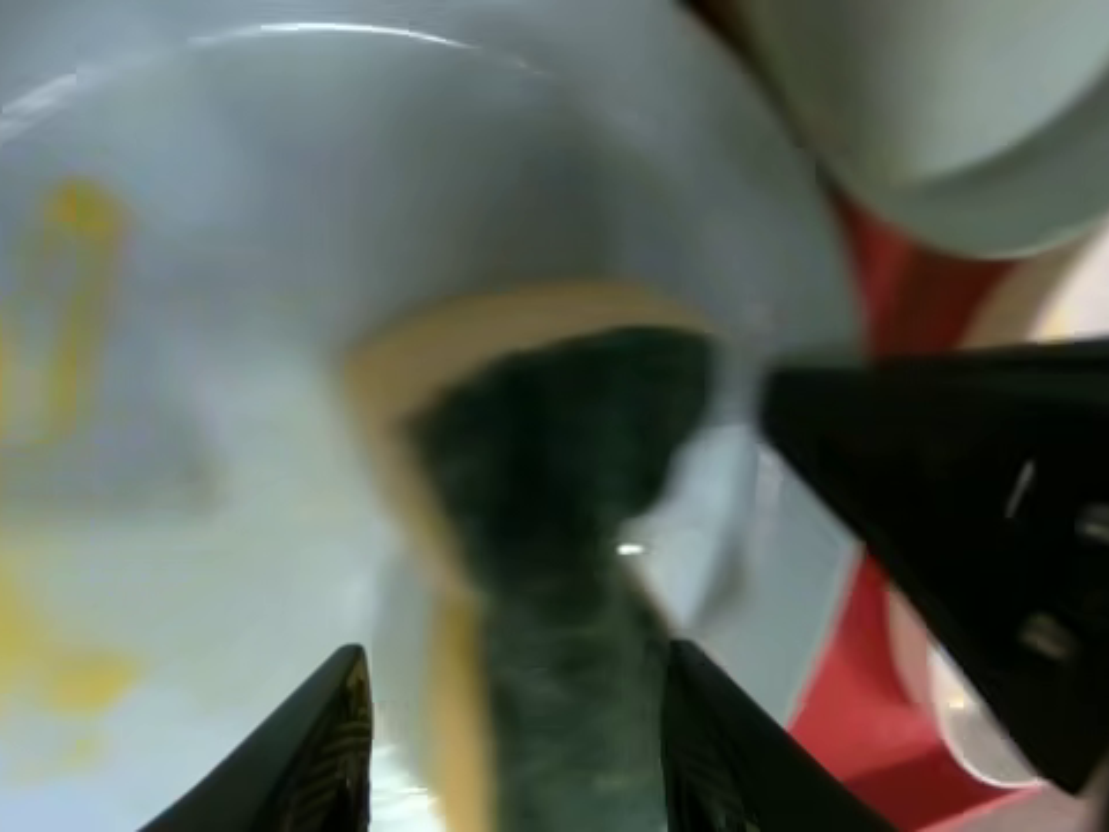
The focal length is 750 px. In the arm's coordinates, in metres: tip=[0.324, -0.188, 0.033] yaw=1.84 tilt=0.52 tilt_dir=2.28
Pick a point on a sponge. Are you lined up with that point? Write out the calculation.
Sponge: pixel (544, 555)
Going straight down, the gripper lands at: (459, 619)
Gap right in the picture ≈ 0.010 m
Gap up in the picture ≈ 0.011 m
Picture right, in the arm's axes = (cos(yaw), sin(yaw)) = (cos(1.84), sin(1.84)) = (-0.266, 0.964)
Picture up, in the arm's axes = (-sin(yaw), cos(yaw)) = (-0.964, -0.266)
Move = gap right × picture right + gap up × picture up = 0.010 × (-0.266, 0.964) + 0.011 × (-0.964, -0.266) = (-0.013, 0.007) m
New position = tip + move = (0.324, -0.188) + (-0.013, 0.007) = (0.311, -0.181) m
Distance to move = √((-0.013)² + 0.007²) = 0.015 m
Lined up (within 0.02 m)? 0.015 < 0.02, so yes
